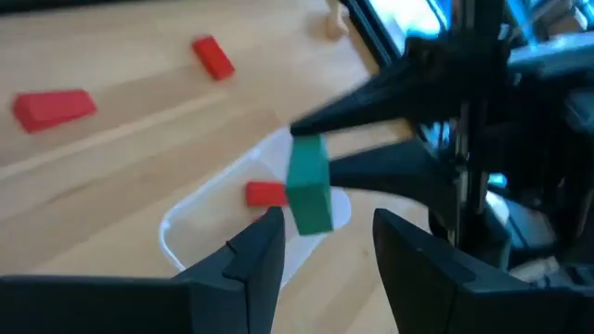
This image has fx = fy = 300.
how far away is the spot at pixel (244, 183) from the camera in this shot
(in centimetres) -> 40.1 centimetres.
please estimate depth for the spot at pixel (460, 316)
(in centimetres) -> 5.5 centimetres.
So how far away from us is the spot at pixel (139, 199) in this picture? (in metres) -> 0.324 metres.
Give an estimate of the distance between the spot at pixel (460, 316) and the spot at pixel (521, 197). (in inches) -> 5.0 inches.
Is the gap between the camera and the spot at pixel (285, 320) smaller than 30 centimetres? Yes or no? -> No.
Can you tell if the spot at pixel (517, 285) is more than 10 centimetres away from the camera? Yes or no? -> No.
